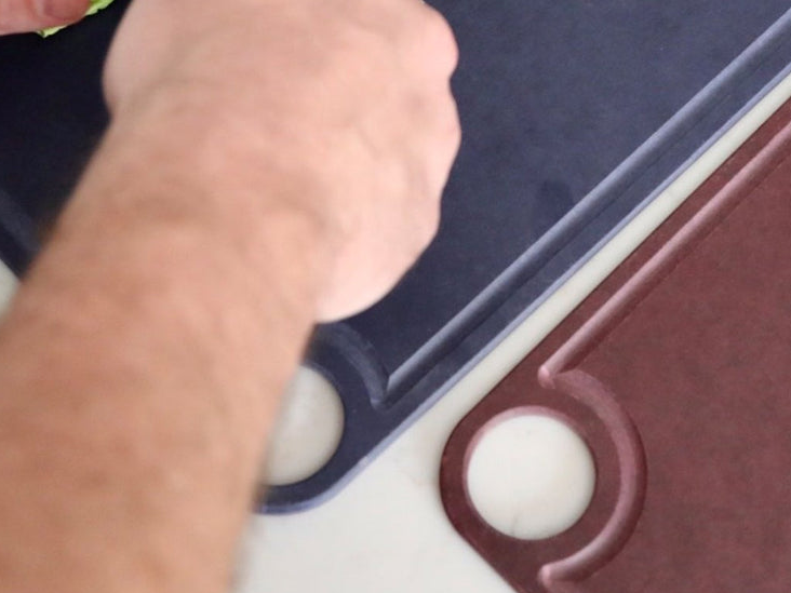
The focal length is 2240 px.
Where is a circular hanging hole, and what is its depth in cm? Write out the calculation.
Position in the image: (530, 476)
Edge pixels: (477, 443), (585, 509)
Size in pixels = sqrt((585 - 477)**2 + (509 - 443)**2) = 127 px
True size ~ 3.5 cm
Distance from the camera = focal length * true size / size in pixels = 2240 * 3.5 / 127 = 61.7 cm
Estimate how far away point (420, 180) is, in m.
0.52
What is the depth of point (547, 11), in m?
0.66
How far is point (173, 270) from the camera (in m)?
0.46
